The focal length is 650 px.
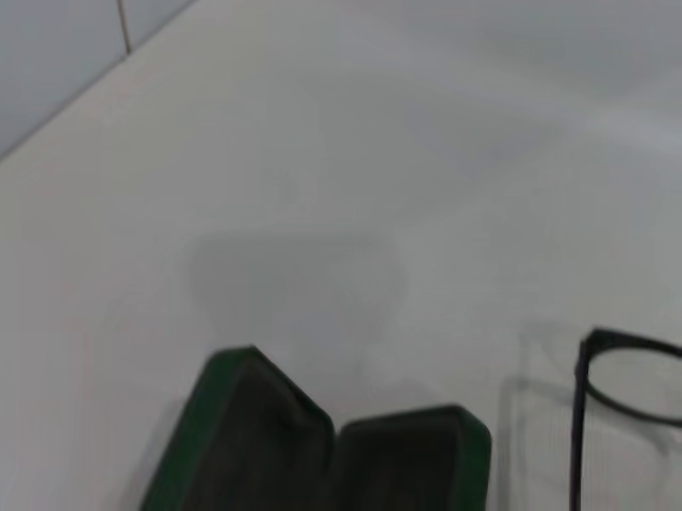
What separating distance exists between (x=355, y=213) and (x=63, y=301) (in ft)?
0.468

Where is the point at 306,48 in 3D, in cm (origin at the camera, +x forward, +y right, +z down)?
(39.8, -1.7, -12.8)

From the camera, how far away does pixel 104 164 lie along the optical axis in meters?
0.330

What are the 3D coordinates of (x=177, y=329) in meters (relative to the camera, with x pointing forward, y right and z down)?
(0.284, -0.068, 0.031)

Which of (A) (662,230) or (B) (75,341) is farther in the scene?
(A) (662,230)

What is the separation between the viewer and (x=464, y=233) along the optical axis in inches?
12.96

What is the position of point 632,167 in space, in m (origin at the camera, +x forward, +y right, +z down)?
(0.365, 0.166, -0.051)

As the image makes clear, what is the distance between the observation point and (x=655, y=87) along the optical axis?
1.335 ft

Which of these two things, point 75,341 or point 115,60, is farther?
point 115,60

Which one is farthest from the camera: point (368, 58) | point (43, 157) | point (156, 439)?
point (368, 58)

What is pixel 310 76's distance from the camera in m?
0.385

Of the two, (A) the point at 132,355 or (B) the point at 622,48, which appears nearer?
(A) the point at 132,355

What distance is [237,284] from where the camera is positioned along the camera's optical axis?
29.9 centimetres

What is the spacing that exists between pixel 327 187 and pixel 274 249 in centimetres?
4.8

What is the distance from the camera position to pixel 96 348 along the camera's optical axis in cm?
27.5

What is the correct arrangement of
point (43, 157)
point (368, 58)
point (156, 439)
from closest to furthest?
1. point (156, 439)
2. point (43, 157)
3. point (368, 58)

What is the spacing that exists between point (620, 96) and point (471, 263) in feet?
0.551

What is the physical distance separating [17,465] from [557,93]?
1.131 feet

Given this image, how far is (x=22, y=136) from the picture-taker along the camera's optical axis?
0.324m

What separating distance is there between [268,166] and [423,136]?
3.57 inches

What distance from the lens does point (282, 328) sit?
289mm

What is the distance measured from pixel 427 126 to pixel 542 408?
0.560 ft

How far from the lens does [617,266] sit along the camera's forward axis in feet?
1.063
